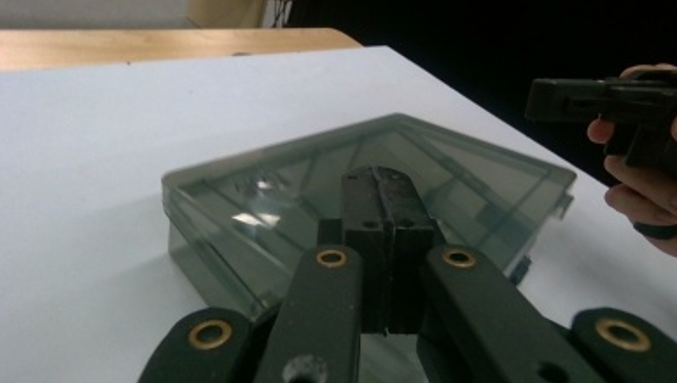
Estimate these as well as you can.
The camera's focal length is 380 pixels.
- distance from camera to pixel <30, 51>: 30.9 centimeters.
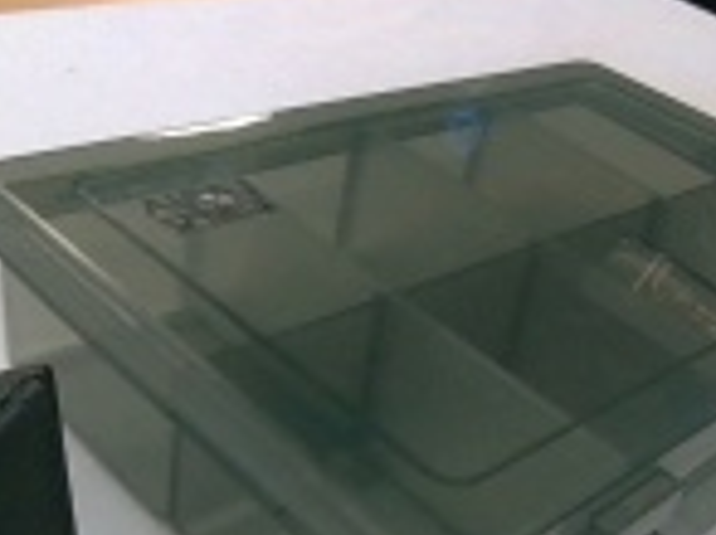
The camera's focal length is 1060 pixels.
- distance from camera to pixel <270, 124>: 25.7 centimeters.
